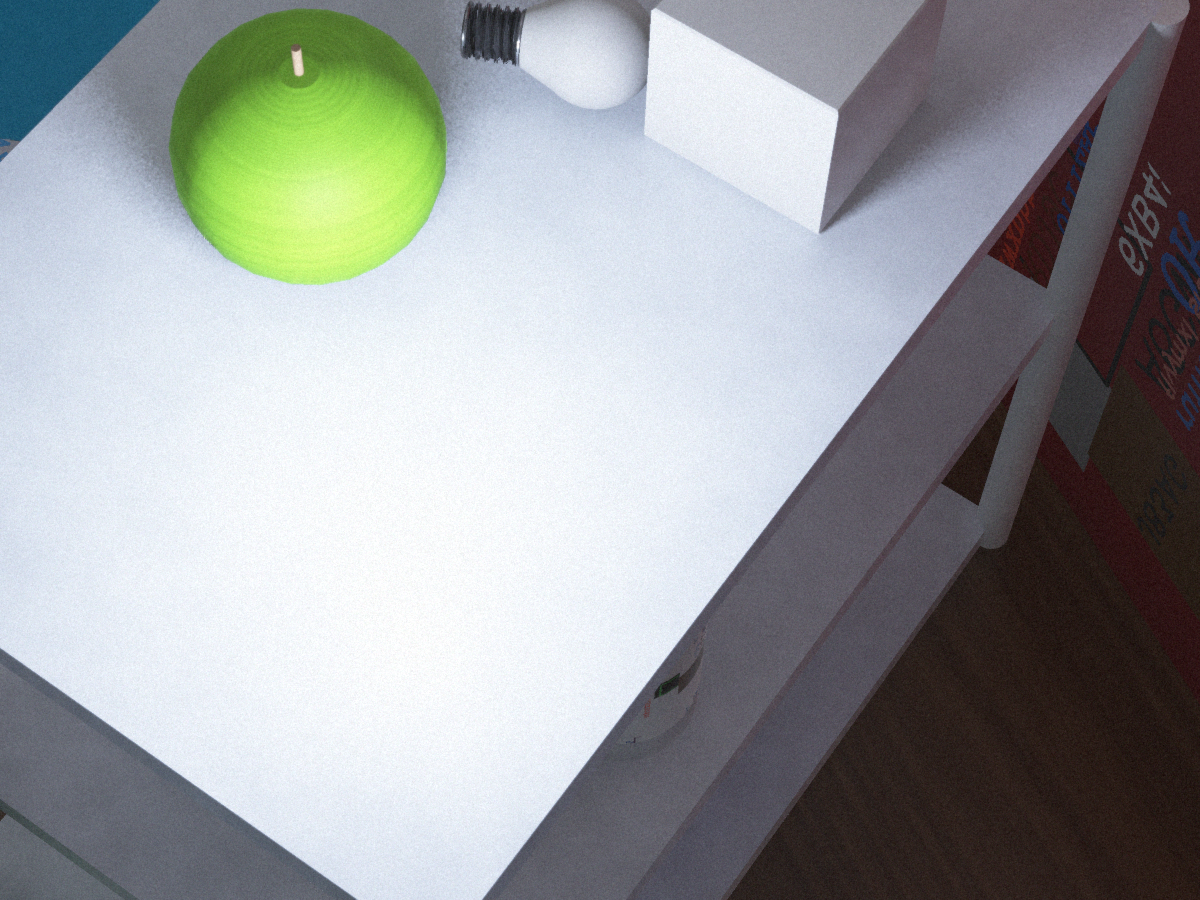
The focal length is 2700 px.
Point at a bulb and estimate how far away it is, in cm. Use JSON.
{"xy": [567, 46], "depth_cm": 74.5}
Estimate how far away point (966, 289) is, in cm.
94.2
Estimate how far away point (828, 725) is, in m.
1.043
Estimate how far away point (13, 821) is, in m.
1.018
